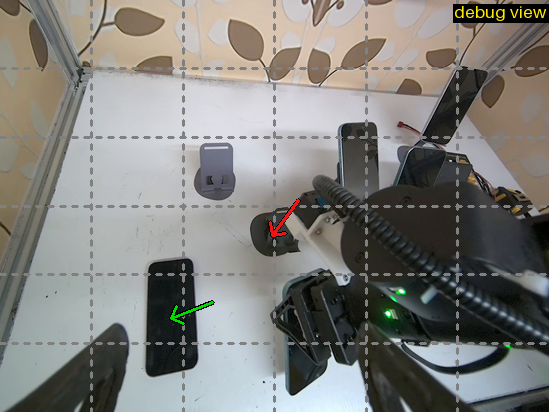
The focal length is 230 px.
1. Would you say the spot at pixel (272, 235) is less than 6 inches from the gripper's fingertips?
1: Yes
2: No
2
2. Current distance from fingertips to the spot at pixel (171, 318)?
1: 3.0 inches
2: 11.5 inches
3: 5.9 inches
2
